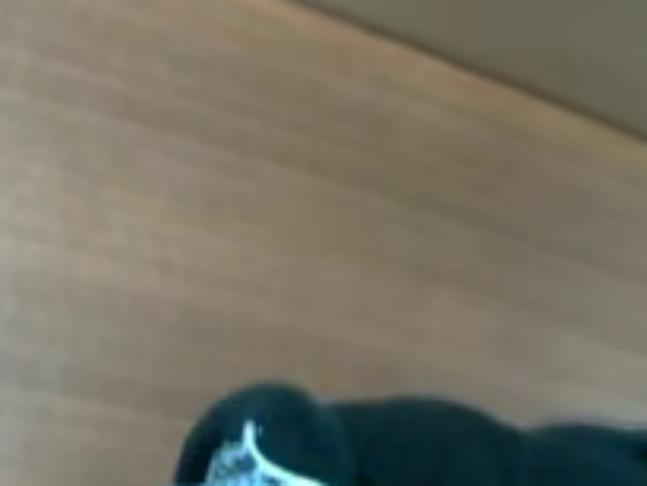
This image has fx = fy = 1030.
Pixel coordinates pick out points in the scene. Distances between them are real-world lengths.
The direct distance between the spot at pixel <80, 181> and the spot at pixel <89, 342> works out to 7.9cm.
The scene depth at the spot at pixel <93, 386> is 47.2cm.
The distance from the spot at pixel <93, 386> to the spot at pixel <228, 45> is 19.4cm.
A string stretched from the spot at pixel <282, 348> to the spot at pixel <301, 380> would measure 1.8cm.
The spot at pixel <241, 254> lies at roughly 51.5cm from the camera.
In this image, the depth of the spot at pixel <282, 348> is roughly 50.6cm.
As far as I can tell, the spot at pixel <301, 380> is 50.4cm from the camera.
